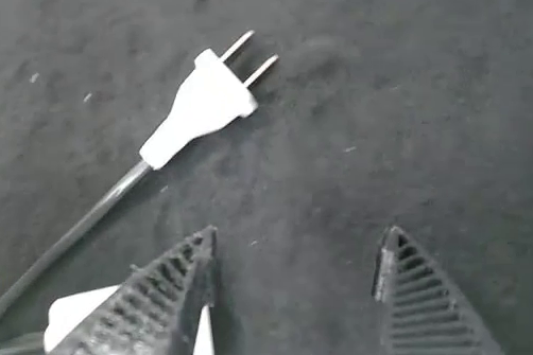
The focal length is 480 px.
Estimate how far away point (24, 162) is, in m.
0.184
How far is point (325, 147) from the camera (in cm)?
15.6
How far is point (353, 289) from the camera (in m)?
0.149
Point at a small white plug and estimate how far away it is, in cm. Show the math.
Pixel: (212, 98)
Edges: (183, 81), (227, 124)
Size in pixels = √((227 - 183)² + (124 - 81)²) = 62 px
Actual size ≈ 2.1 cm
Depth = focal length · actual size / size in pixels = 480 · 2.1 / 62 = 16.3 cm
